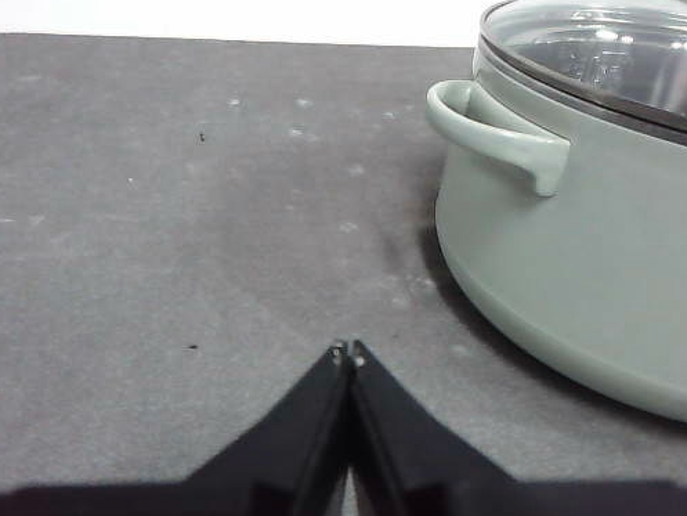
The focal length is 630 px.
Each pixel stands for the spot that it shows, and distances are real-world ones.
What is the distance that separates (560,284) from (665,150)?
0.226ft

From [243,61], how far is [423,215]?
0.347m

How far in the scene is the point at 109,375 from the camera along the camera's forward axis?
284mm

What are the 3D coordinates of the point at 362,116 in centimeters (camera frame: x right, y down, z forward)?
(1.8, -12.8, 56.5)

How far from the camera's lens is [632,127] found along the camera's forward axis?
0.729 ft

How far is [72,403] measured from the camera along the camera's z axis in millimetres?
270

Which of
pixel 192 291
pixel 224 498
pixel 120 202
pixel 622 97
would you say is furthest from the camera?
pixel 120 202

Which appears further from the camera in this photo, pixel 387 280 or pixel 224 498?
pixel 387 280

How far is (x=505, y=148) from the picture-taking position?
0.240m

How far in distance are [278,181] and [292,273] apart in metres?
0.112

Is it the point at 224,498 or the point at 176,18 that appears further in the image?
the point at 176,18

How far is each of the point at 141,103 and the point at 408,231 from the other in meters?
0.291

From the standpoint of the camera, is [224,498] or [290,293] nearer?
[224,498]

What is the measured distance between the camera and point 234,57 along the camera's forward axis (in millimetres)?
684

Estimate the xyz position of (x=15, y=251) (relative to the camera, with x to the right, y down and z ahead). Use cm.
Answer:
(-18.4, -0.4, 35.6)

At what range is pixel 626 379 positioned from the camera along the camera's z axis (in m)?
0.260

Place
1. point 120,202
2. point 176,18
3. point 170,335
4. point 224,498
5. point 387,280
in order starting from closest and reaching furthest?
point 224,498, point 170,335, point 387,280, point 120,202, point 176,18

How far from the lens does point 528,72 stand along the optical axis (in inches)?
9.96

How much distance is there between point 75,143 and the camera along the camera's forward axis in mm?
475

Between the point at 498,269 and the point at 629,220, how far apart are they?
0.067 m

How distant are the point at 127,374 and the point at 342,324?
0.106m

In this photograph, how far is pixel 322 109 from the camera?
571 mm

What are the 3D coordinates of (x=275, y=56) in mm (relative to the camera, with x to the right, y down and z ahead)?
(-76, -228, 700)
